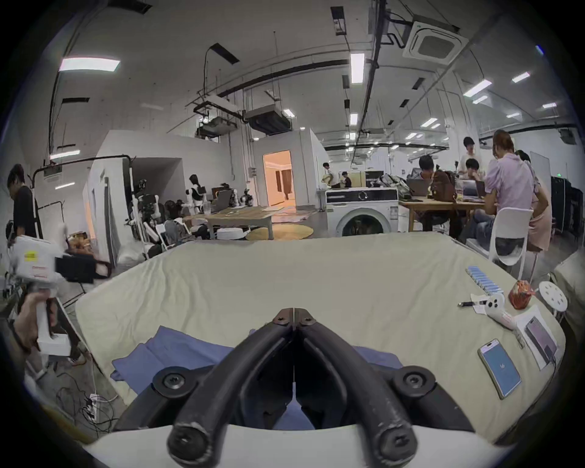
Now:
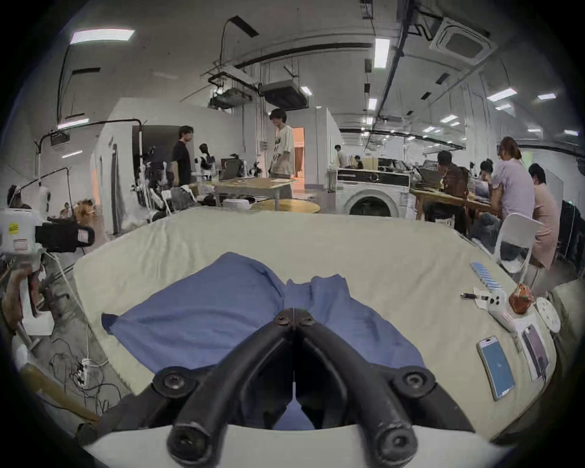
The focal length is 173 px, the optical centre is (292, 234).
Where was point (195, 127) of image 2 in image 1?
[184, 158]
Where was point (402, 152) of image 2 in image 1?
[388, 162]
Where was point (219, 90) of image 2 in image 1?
[205, 120]
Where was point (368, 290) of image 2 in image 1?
[366, 316]
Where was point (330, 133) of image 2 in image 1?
[316, 153]
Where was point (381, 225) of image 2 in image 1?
[375, 242]
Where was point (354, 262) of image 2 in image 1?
[351, 288]
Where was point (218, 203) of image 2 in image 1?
[212, 235]
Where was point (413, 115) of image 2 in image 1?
[394, 124]
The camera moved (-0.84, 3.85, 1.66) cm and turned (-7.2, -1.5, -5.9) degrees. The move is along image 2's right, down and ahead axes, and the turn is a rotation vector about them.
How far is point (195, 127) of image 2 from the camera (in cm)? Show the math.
In image 1: (184, 158)
Lens distortion: too large to triangulate
Estimated depth ≈ 384.3 cm
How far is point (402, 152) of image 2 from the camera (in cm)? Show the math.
In image 1: (388, 162)
Lens distortion: too large to triangulate
Estimated depth ≈ 610.5 cm
